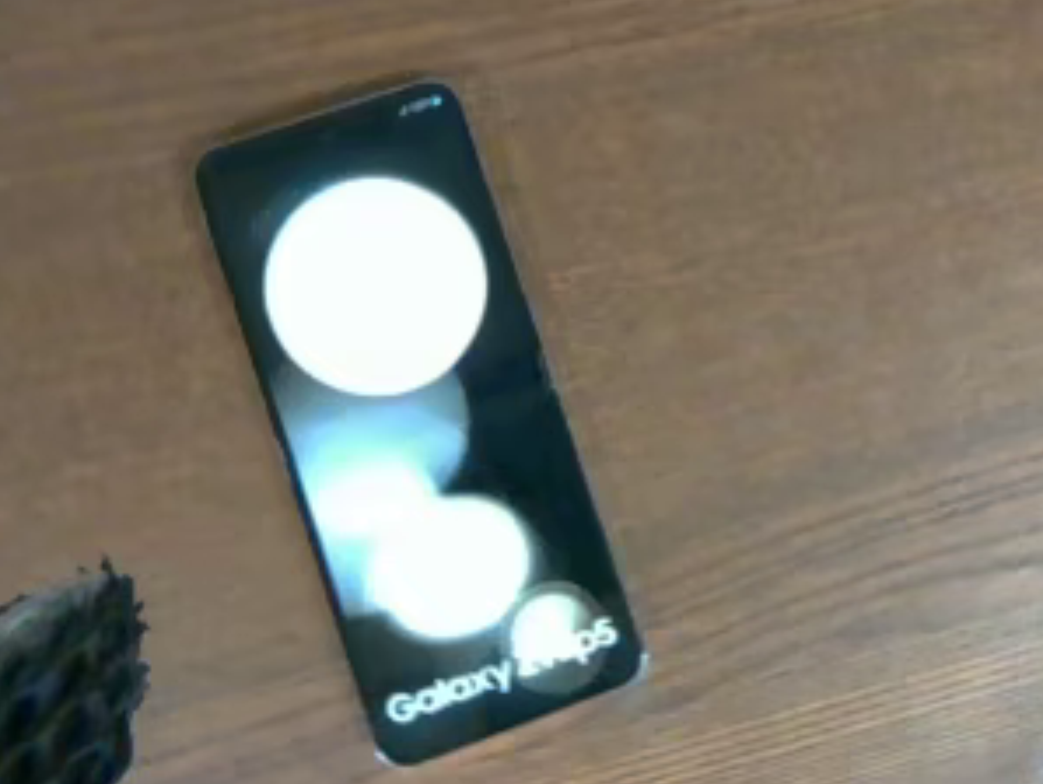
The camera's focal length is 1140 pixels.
Operator: Estimate the distance between the camera and the phone.
Robot: 288mm.
Operator: How wide is the phone, for grasping purposes?
Robot: 69mm.
Operator: Estimate the actual length of the phone.
Robot: 164mm.
